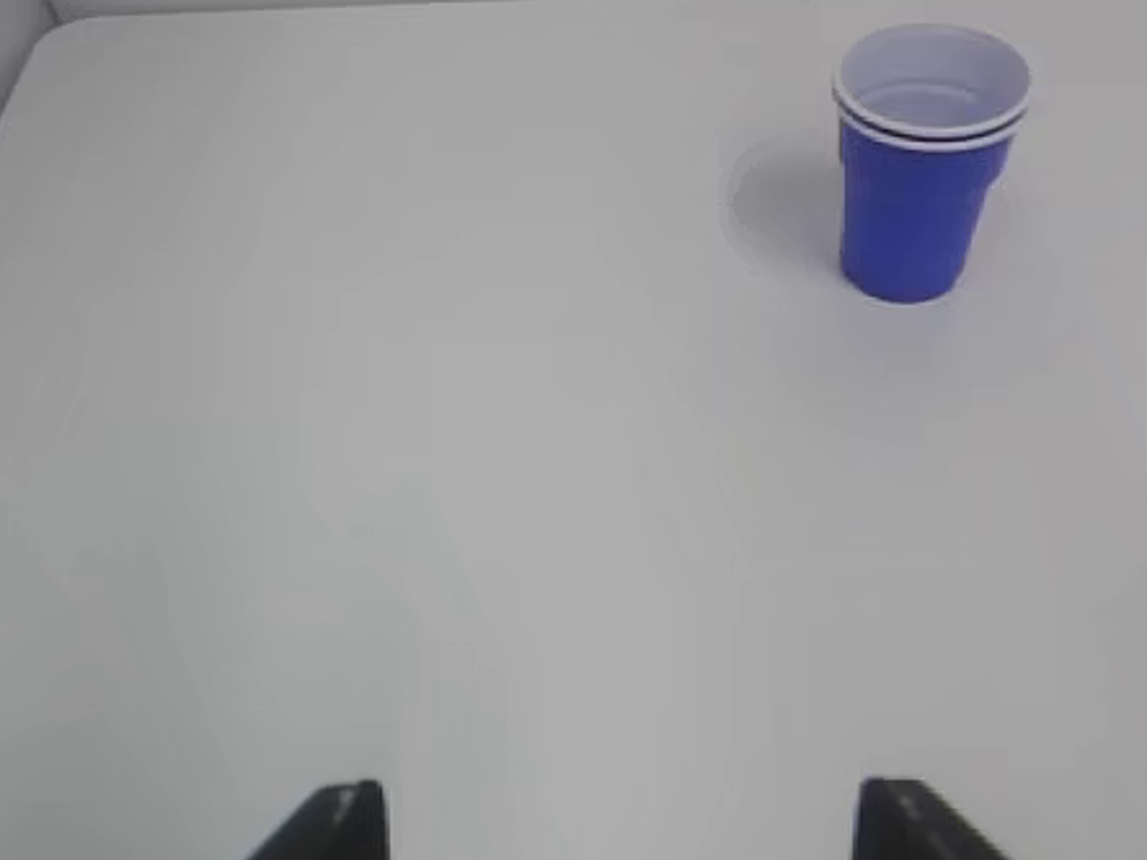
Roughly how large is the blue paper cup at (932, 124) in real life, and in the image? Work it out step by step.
Actual size ~ 10.3 cm
Opposite edges: (932, 27), (932, 298)
Apparent size = 298 - 27 = 271 px
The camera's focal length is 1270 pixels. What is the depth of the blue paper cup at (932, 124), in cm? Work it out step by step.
Depth = focal length * actual size / apparent size = 1270 * 10.3 / 271 = 48.3 cm
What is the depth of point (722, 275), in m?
0.531
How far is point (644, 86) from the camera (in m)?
0.620
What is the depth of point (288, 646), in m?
0.419
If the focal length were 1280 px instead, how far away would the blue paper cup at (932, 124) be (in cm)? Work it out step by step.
Depth = focal length * actual size / apparent size = 1280 * 10.3 / 271 = 48.6 cm
